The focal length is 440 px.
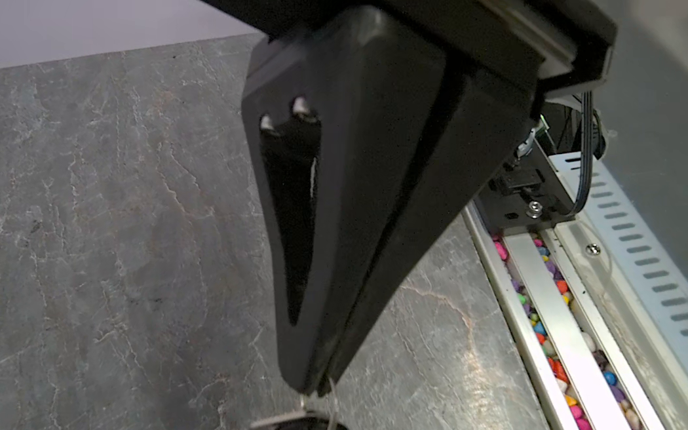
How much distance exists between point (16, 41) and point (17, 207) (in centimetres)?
29.1

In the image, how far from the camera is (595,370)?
0.28 m

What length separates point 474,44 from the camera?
0.09 meters

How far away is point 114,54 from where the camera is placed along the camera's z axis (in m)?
0.55

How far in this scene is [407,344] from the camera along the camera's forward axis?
0.947 feet

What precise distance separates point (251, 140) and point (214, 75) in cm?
41.5

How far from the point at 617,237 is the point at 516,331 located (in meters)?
0.12

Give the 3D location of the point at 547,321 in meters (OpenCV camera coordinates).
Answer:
(0.140, 0.070, 0.302)

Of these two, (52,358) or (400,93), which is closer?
(400,93)

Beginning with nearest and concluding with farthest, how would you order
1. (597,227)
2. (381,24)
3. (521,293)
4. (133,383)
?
(381,24), (133,383), (521,293), (597,227)

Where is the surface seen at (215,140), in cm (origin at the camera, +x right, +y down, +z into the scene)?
(-12.4, -6.4, 43.3)

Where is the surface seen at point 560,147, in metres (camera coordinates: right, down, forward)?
(0.198, -0.054, 0.423)

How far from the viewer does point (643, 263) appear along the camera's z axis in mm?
328

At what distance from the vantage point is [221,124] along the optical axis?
449 mm

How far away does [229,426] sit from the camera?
0.26 metres

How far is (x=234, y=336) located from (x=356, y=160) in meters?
0.24

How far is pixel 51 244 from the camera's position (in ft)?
1.16

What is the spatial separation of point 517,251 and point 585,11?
0.827 feet

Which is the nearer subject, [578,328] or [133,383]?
[133,383]

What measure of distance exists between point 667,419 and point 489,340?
0.352 ft

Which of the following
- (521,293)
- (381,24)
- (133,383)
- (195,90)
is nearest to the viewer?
(381,24)

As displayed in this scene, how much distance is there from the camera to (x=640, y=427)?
10.13 inches
